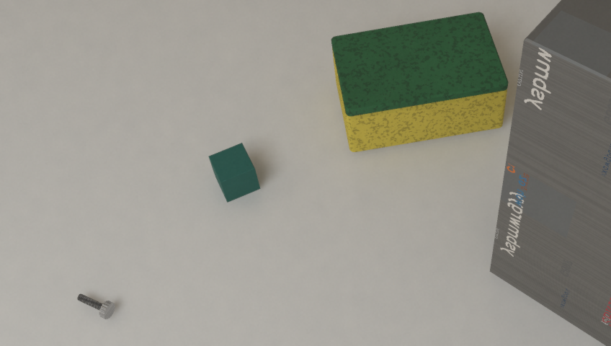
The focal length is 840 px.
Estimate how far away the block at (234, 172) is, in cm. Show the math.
Actual span ≈ 2.9 cm
Edges: (225, 149), (244, 195)
Span in the image = √((244 − 225)² + (195 − 149)²) = 50 px
Distance from the camera = focal length × actual span ÷ span in the image = 840 × 2.9 ÷ 50 = 48.7 cm
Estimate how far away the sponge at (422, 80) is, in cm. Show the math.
Actual span ≈ 9.4 cm
Edges: (338, 95), (502, 67)
Span in the image = √((502 − 338)² + (95 − 67)²) = 166 px
Distance from the camera = focal length × actual span ÷ span in the image = 840 × 9.4 ÷ 166 = 47.6 cm
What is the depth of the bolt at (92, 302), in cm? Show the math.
Actual span ≈ 2.2 cm
Edges: (78, 295), (113, 313)
Span in the image = √((113 − 78)² + (313 − 295)²) = 39 px
Distance from the camera = focal length × actual span ÷ span in the image = 840 × 2.2 ÷ 39 = 47.4 cm
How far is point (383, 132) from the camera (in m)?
0.49
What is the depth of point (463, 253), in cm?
45.4
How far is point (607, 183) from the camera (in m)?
0.33
